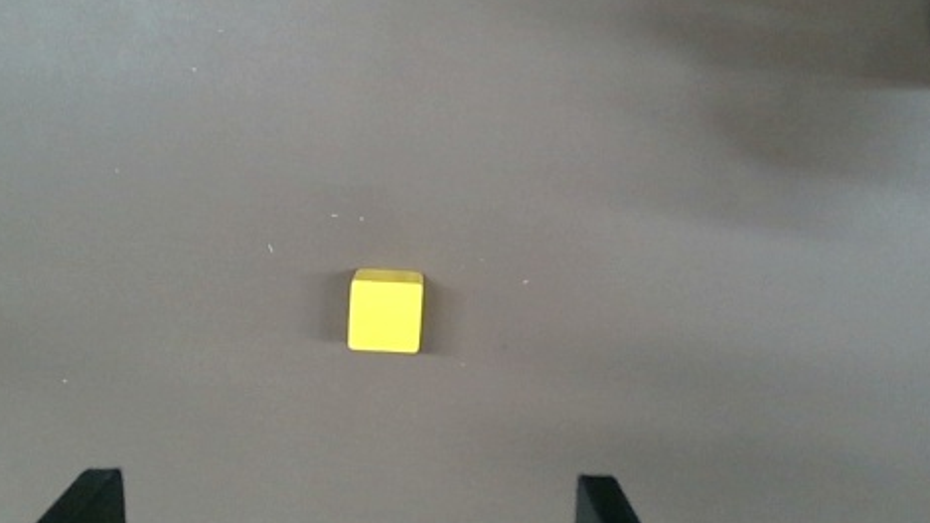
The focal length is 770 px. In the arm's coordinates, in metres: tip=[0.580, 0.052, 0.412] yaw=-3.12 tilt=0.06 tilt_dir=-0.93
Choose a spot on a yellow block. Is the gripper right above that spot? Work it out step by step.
Yellow block: at (384, 295)
Going straight down, the gripper lands at: (407, 255)
Gap right in the picture ≈ -0.014 m
Gap up in the picture ≈ -0.021 m
Picture right, in the arm's axes = (cos(yaw), sin(yaw)) = (cos(-3.12), sin(-3.12)) = (-1.000, -0.022)
Picture up, in the arm's axes = (-sin(yaw), cos(yaw)) = (0.022, -1.000)
Move = gap right × picture right + gap up × picture up = -0.014 × (-1.000, -0.022) + (-0.021) × (0.022, -1.000) = (0.014, 0.021) m
Goal = tip + move = (0.580, 0.052) + (0.014, 0.021) = (0.594, 0.073) m
Length of the move = √(0.014² + 0.021²) = 0.025 m
Lined up (within 0.02 m)? 0.025 ≥ 0.02, so no
